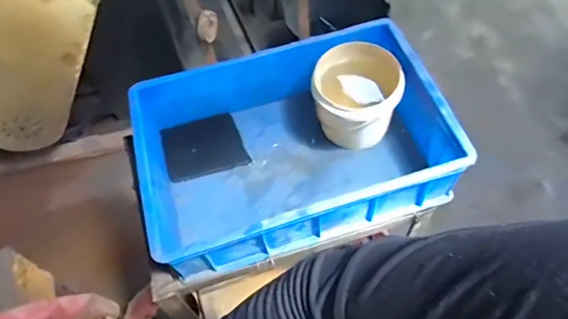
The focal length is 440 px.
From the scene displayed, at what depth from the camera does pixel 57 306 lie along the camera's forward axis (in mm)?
530

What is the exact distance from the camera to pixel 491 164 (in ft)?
4.707

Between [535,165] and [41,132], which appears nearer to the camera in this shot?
[41,132]

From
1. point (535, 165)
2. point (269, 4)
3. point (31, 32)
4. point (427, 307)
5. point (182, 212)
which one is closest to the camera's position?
point (427, 307)

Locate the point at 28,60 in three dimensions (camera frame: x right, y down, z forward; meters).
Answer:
(-0.702, -0.272, 1.202)

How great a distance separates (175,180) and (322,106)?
0.322 metres

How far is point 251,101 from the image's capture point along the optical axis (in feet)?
2.946

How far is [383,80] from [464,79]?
3.581ft

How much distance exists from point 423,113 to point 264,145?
0.312 metres

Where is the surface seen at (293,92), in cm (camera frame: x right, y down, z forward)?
(2.0, -13.7, 90.0)

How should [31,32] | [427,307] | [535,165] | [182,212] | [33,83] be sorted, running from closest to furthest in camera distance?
[427,307]
[182,212]
[31,32]
[33,83]
[535,165]

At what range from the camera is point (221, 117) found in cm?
90.8

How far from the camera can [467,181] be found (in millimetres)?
1503

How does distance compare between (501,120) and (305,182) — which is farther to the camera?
(501,120)

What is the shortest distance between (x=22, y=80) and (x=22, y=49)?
0.120m

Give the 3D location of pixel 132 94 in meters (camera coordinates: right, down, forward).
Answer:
(-0.273, -0.118, 0.788)

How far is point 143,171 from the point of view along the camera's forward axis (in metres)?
0.707

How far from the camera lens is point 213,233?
81.9 centimetres

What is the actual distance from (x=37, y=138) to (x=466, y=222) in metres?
1.502

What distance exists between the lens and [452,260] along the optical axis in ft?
0.792

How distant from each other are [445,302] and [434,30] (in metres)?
1.740

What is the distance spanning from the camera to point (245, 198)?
844 mm

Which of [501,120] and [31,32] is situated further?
[501,120]
